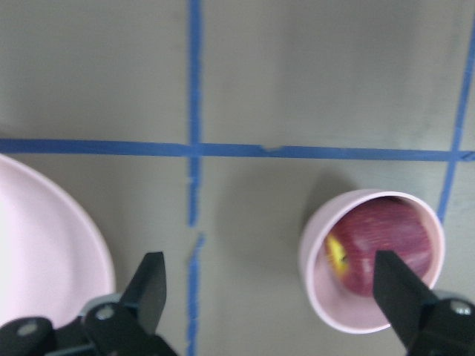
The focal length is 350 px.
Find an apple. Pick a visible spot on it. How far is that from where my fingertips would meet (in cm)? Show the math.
Where the fingertips would meet: at (268, 260), depth: about 15.9 cm
Apple: at (383, 222), depth: about 25.3 cm
Forward = object depth - fingertip depth = 25.3 - 15.9 = 9.4 cm
Right of the fingertips: about 9.1 cm
Down from the fingertips: about -0.5 cm
Total distance = sqrt(forward^2 + right^2 + down^2) = sqrt(9.4^2 + 9.1^2 + (-0.5)^2) = 13.1 cm
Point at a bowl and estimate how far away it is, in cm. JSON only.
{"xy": [350, 313], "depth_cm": 28.4}
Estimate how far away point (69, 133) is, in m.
0.236
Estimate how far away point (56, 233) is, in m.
0.244
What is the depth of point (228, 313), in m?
0.307
